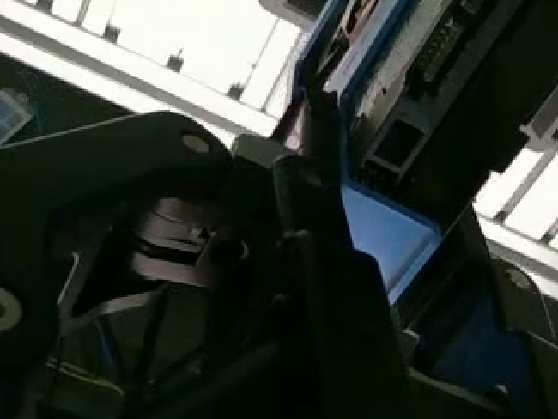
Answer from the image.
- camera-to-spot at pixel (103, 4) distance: 39.5 cm
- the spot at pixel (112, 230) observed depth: 10.3 cm
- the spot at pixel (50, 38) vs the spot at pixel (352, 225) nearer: the spot at pixel (352, 225)
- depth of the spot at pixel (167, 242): 10.8 cm
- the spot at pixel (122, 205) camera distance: 9.5 cm
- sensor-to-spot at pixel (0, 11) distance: 39.9 cm
